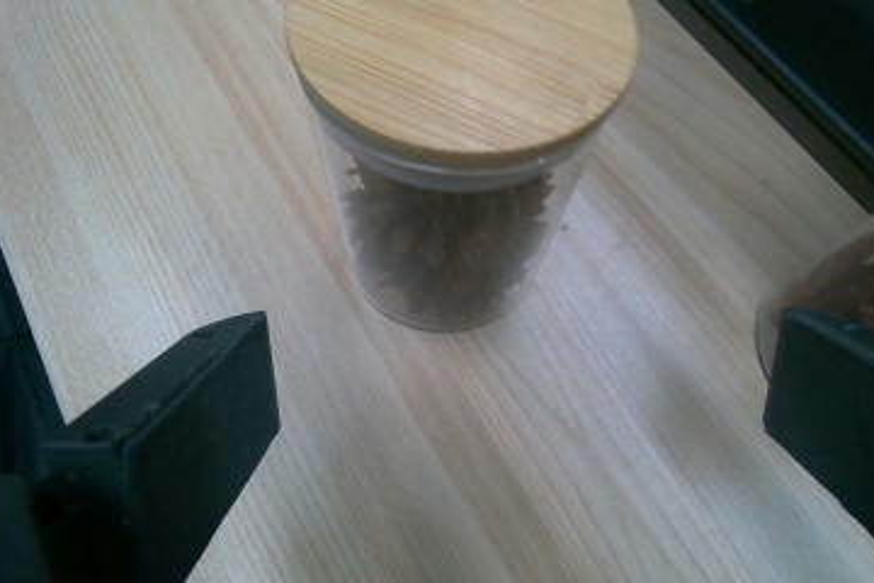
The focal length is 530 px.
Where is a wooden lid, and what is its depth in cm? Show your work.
Location: (464, 81)
Edges: (304, 82), (627, 82)
Span in pixels = 627 − 304 = 323 px
Physical span ≈ 5.7 cm
Depth = focal length × physical span ÷ span in pixels = 530 × 5.7 ÷ 323 = 9.4 cm
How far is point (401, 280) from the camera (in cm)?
13.5
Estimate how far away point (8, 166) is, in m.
0.172
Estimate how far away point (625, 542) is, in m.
0.144
